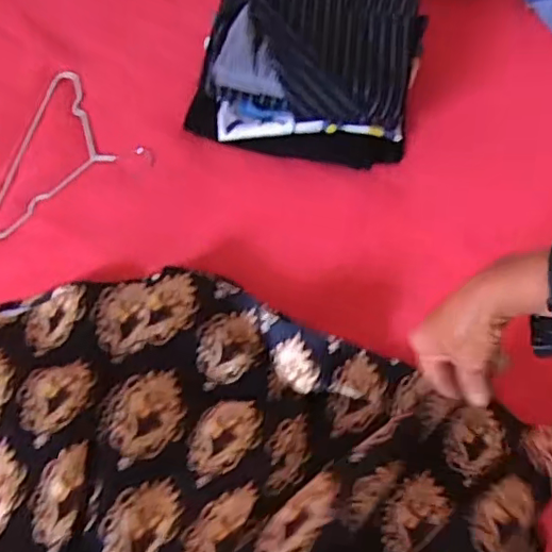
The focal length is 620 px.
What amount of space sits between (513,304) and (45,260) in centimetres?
57.6

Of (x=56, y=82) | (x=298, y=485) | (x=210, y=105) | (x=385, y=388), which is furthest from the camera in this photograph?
(x=56, y=82)

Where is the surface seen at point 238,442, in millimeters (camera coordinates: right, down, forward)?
(-37, 171, 624)

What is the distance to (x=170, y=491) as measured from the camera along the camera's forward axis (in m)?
0.60

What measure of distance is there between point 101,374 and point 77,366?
3.0 centimetres

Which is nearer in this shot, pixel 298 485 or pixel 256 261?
pixel 298 485

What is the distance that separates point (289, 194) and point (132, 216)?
210 millimetres

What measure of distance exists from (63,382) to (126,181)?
31.6 cm

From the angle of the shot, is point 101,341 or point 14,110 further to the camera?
point 14,110

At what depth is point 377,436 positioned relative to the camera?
1.816 feet

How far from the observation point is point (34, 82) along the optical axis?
0.94 meters

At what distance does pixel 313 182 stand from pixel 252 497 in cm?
45.6

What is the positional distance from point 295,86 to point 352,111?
7.7cm

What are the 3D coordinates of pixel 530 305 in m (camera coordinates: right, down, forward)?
(0.191, 0.022, 0.443)

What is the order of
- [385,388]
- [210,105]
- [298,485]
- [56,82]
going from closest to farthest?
[298,485], [385,388], [210,105], [56,82]

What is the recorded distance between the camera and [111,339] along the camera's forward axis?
0.75 meters

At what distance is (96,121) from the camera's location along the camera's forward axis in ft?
3.09

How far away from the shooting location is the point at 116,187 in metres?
0.88

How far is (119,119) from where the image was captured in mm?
950

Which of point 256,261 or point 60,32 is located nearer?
point 256,261

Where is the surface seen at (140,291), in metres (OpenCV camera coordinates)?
(-0.161, 0.023, 0.782)

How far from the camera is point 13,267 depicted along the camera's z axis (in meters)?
0.80

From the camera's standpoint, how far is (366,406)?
0.70m
